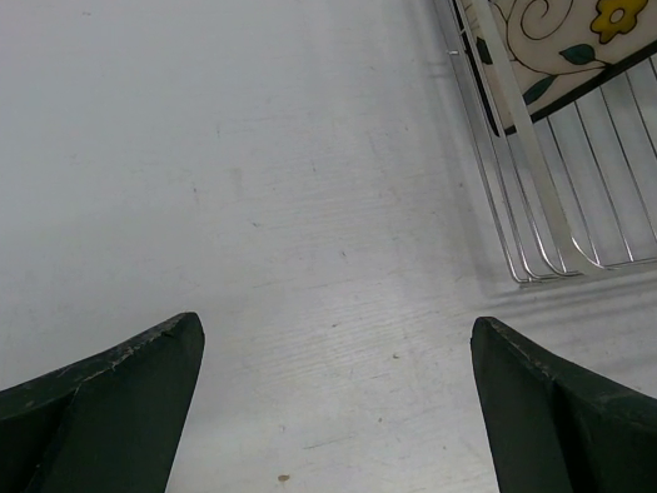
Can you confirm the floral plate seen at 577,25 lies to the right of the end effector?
yes

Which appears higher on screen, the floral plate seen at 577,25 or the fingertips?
the floral plate seen at 577,25

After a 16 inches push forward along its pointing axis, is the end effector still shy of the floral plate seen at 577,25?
no

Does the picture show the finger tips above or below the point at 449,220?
below

